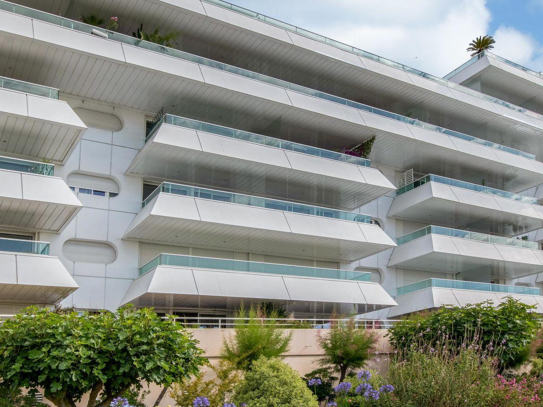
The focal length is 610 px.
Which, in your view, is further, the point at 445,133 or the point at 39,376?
the point at 445,133

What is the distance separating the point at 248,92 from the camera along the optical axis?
1038 inches

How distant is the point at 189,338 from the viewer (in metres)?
11.7

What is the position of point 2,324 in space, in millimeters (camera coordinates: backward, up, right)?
(-10753, -2144, -4754)

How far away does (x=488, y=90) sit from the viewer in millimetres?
39528

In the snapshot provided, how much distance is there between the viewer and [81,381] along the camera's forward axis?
33.5 feet

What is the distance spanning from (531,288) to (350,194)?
473 inches

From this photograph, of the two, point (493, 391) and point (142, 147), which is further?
point (142, 147)

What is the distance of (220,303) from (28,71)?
38.4 feet

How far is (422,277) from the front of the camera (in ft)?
110

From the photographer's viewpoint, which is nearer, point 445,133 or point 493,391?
point 493,391

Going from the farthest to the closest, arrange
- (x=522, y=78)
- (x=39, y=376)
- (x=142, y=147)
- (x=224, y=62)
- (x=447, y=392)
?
(x=522, y=78) → (x=224, y=62) → (x=142, y=147) → (x=447, y=392) → (x=39, y=376)

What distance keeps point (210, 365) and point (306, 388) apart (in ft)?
8.82

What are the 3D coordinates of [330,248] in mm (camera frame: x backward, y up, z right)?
(-28181, -2082, 2740)

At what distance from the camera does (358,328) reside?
19981mm

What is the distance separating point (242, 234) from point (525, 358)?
11.8 m

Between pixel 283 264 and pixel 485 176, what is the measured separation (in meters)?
16.0

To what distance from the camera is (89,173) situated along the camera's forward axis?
24.1 meters

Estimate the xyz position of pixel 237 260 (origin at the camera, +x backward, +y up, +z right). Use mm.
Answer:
(-26469, -2479, -1495)

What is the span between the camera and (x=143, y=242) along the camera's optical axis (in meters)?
24.7

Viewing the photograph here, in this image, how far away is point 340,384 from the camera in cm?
1400

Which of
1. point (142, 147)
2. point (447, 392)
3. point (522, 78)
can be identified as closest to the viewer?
point (447, 392)

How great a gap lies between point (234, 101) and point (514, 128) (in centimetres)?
1935
